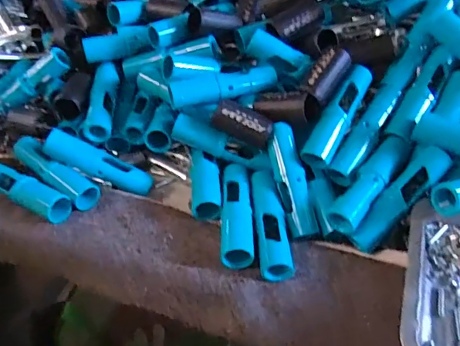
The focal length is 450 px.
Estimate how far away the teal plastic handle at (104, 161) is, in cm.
49.8
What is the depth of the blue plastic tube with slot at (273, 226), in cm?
43.7
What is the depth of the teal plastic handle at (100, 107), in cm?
53.3
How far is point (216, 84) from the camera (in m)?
0.47
